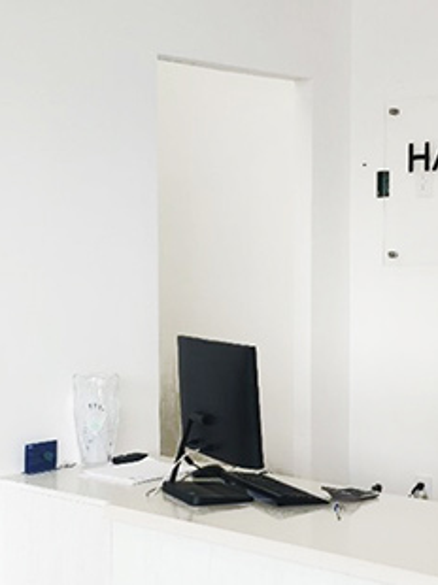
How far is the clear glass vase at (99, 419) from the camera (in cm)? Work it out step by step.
Edges: (94, 372), (94, 466)
Physical size ≈ 31.3 cm
Size in pixels = 466 − 372 = 94 px
Focal length ≈ 1240 px
Distance from the camera = focal length × physical size ÷ size in pixels = 1240 × 31.3 ÷ 94 = 412.9 cm
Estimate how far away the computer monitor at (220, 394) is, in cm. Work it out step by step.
Edges: (215, 339), (225, 464)
Physical size ≈ 35.5 cm
Size in pixels = √((225 − 215)² + (464 − 339)²) = 125 px
Distance from the camera = focal length × physical size ÷ size in pixels = 1240 × 35.5 ÷ 125 = 352.2 cm
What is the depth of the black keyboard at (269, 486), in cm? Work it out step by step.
Edges: (222, 473), (329, 502)
Physical size ≈ 31.5 cm
Size in pixels = √((329 − 222)² + (502 − 473)²) = 111 px
Distance from the camera = focal length × physical size ÷ size in pixels = 1240 × 31.5 ÷ 111 = 351.9 cm
